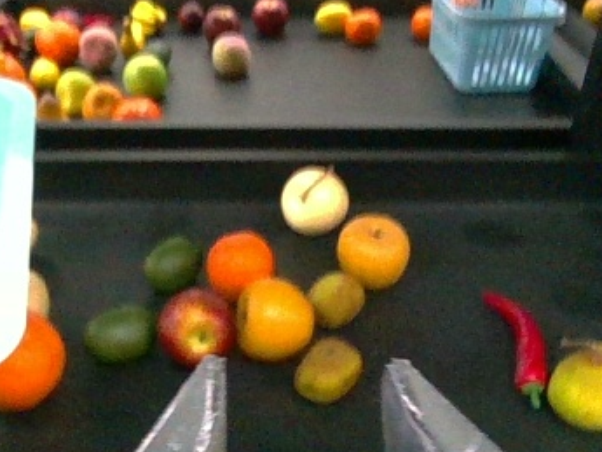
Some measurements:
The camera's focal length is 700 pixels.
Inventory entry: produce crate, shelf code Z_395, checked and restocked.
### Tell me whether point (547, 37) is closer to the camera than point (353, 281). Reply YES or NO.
NO

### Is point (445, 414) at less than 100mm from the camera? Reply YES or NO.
YES

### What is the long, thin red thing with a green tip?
It is a red chilli pepper.

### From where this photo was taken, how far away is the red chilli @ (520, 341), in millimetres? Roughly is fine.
Roughly 764mm.

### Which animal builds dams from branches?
Beavers build dams from branches and mud.

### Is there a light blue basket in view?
Yes, a light blue basket is at the top right.

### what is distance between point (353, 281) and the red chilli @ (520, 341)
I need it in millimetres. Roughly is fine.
It comes to 189mm.

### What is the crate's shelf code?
Z_395

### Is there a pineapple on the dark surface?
No, there isn't.

